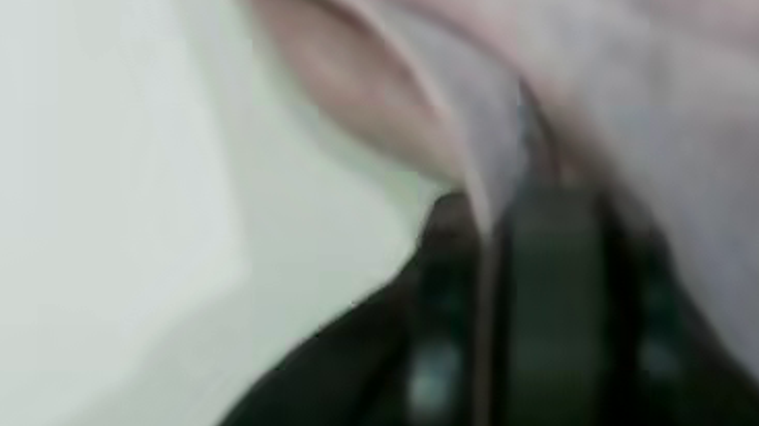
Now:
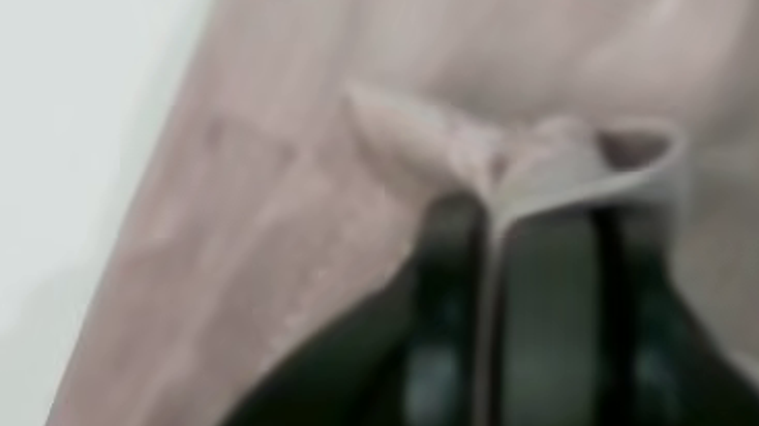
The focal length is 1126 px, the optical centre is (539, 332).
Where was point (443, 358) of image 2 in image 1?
on the gripper
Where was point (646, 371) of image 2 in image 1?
on the gripper
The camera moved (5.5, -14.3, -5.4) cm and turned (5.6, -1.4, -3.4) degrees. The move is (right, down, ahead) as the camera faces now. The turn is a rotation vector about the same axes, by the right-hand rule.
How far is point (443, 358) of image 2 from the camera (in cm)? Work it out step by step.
In image 1: it moves with the camera, so can't triangulate
Estimated depth: about 9.2 cm
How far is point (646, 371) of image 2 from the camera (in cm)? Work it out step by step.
In image 1: it moves with the camera, so can't triangulate
Estimated depth: about 9.2 cm
